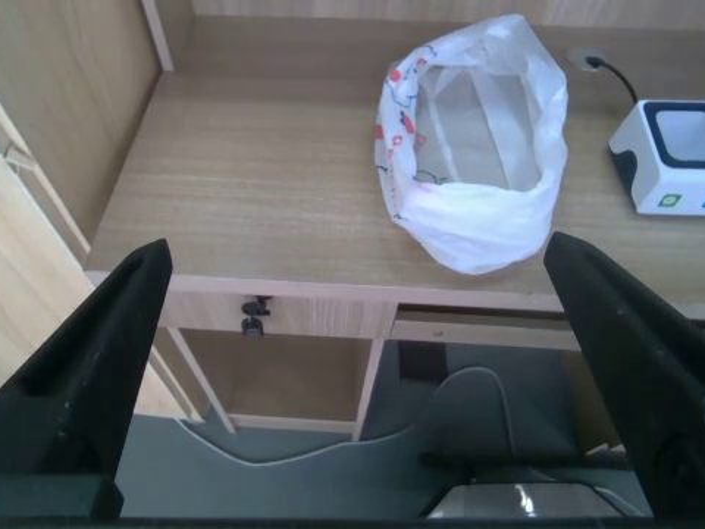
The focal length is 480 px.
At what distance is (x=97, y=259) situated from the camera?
1.529 ft

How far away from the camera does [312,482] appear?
3.344ft

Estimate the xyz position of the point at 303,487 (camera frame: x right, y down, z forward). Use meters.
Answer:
(-0.105, 0.468, 1.012)

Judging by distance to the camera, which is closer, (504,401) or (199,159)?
(199,159)

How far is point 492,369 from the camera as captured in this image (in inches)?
47.12

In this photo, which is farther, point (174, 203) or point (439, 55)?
point (439, 55)

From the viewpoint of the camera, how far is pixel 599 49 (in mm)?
732

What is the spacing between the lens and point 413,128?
1.784 feet

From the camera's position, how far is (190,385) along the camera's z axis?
3.072ft

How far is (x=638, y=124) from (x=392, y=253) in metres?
0.301

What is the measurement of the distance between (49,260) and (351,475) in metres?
0.762

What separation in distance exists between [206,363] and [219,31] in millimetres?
510

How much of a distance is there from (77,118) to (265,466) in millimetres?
809

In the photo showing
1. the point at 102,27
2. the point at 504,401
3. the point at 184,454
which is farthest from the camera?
the point at 504,401

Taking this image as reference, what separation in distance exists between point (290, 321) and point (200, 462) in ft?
2.122

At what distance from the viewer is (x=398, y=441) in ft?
3.545

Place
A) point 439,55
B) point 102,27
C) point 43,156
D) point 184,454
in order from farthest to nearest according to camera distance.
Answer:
point 184,454 > point 439,55 > point 102,27 > point 43,156

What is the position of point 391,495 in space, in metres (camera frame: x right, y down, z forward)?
(0.078, 0.481, 1.015)

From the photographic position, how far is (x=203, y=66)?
0.653m

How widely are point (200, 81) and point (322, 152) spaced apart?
0.682ft

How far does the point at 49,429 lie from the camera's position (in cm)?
7.2

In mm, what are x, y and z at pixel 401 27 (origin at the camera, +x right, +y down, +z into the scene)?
(70, -347, 736)

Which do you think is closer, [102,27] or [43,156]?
[43,156]
